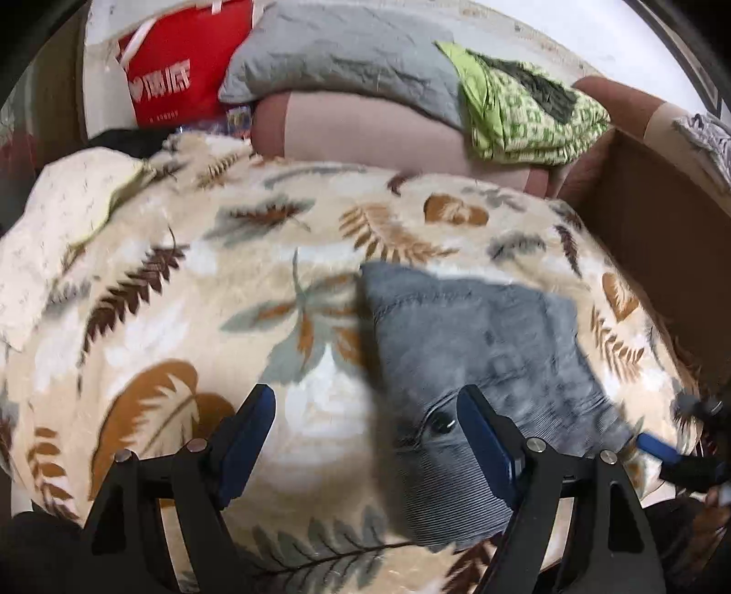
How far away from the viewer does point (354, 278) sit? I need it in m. 0.289 meters
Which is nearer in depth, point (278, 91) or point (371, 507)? Point (371, 507)
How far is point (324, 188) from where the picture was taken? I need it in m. 0.430 meters
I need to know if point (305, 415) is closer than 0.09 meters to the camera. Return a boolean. False
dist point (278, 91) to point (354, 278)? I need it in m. 0.547 meters
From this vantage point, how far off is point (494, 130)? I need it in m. 0.469 meters
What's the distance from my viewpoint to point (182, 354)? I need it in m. 0.196 meters
